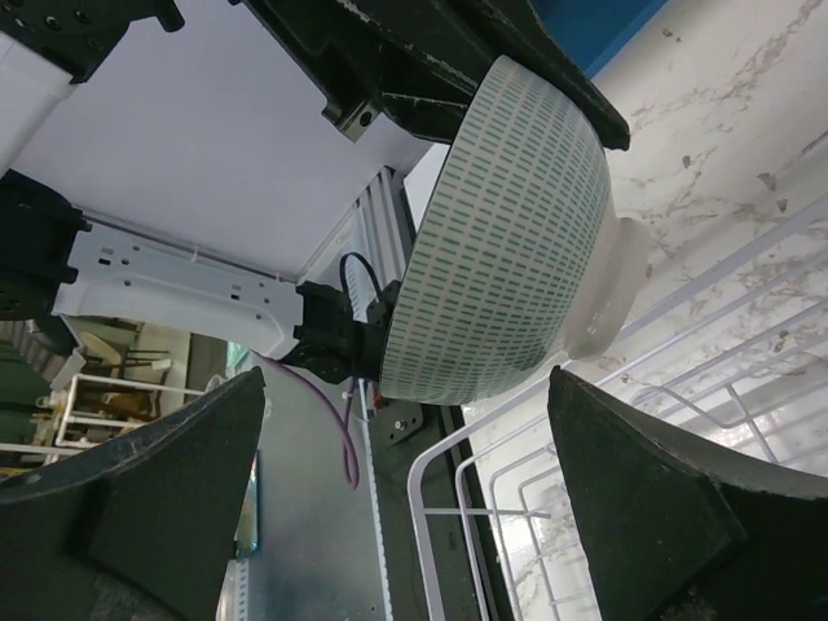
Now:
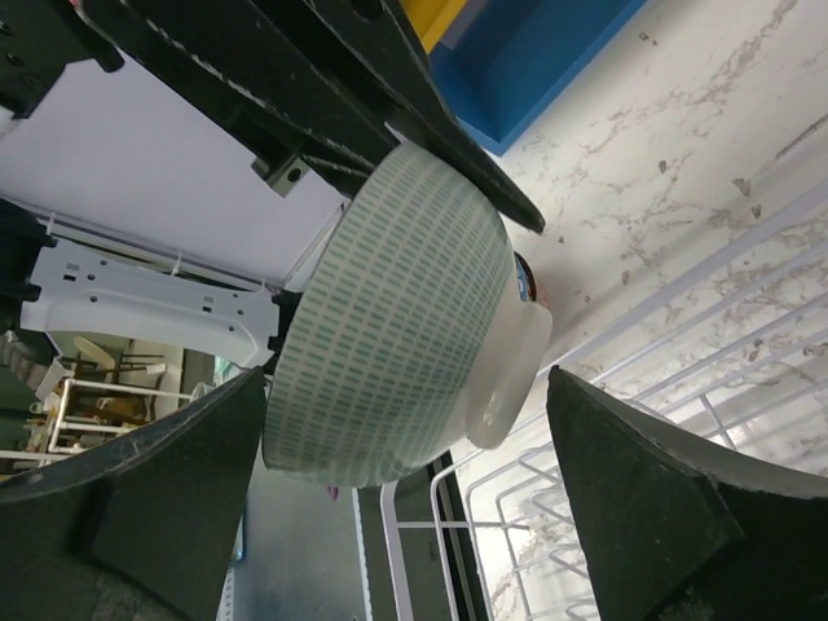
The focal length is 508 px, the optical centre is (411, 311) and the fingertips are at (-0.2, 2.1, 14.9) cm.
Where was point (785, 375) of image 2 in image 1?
[811, 365]
